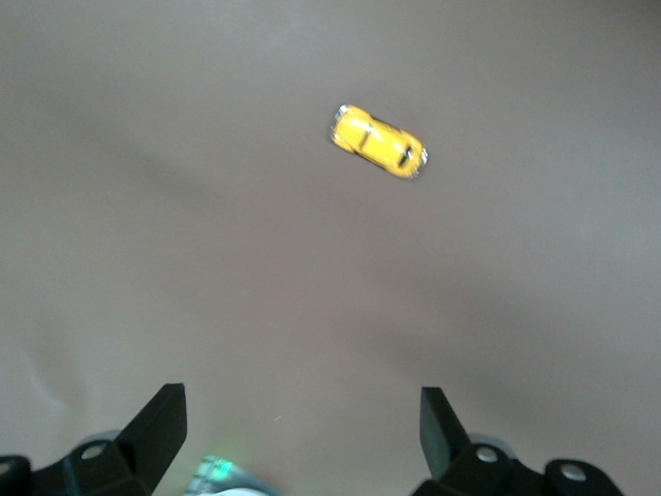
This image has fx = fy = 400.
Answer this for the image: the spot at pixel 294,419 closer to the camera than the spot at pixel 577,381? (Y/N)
N
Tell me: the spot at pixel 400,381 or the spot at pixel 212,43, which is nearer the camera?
Closer: the spot at pixel 212,43
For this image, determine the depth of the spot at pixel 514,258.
48.8 cm, roughly.
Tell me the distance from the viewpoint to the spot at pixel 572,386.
Estimated at 52.2 cm.
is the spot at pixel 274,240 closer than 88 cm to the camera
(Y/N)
Y
